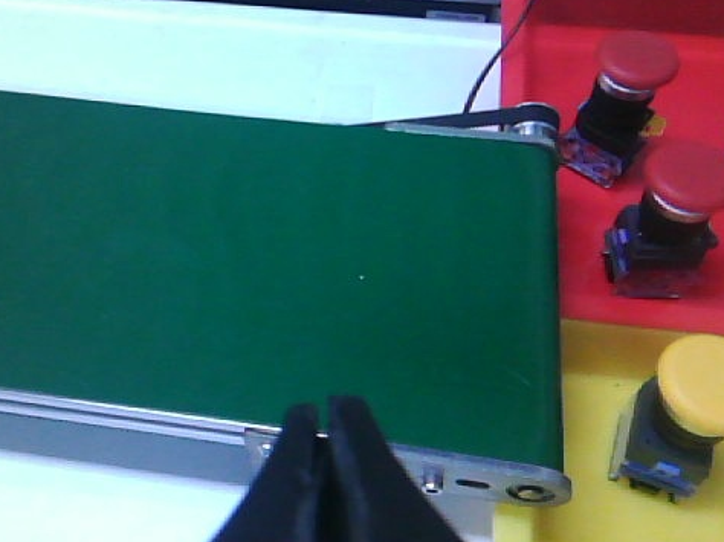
Say the depth of the surface at column 371, row 306.
a: 5.8 inches
b: 11.5 inches
c: 22.7 inches

b

I want to know how far the surface at column 69, row 116 is from the camera.
a: 13.4 inches
b: 7.9 inches

a

From this vantage point, how far off is the surface at column 620, row 52?
a: 28.9 inches
b: 14.2 inches

b

More than 30 inches between the camera and the surface at column 148, row 495?
a: No
b: Yes

a

Camera distance of the surface at column 194, row 162?
a: 12.9 inches
b: 22.3 inches

a

Are the camera and the surface at column 300, row 211 separated by more than 20 inches?
a: No
b: Yes

a

What depth would a depth sensor at the camera report for the surface at column 75, row 240?
a: 42.3 inches
b: 18.2 inches
c: 27.7 inches
d: 11.9 inches

d

